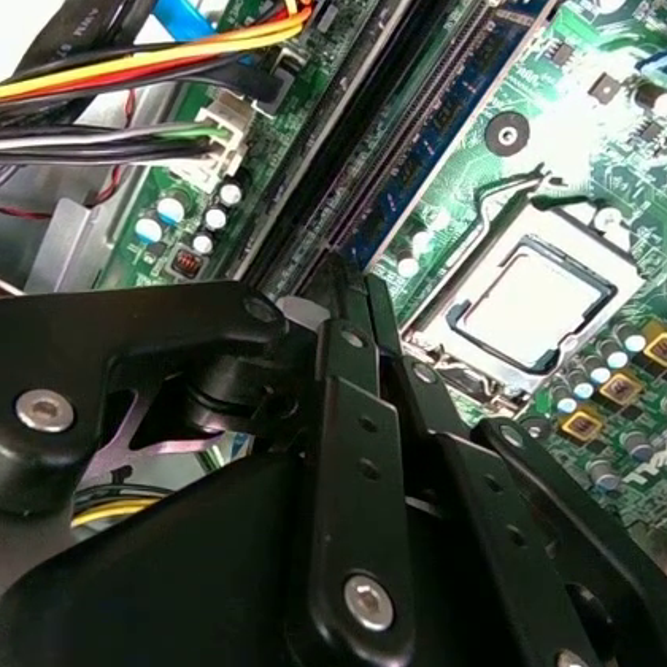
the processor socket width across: 56 mm
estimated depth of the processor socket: 188 mm
